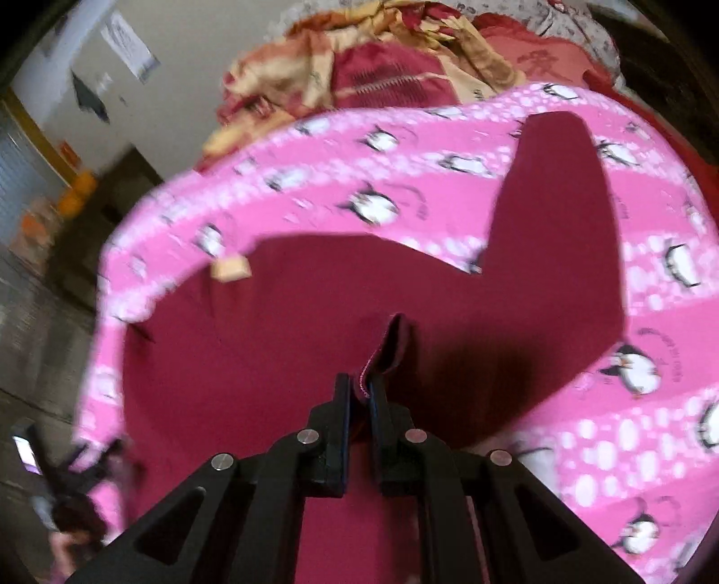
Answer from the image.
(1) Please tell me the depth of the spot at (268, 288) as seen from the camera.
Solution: roughly 0.230 m
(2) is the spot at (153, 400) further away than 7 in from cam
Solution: yes
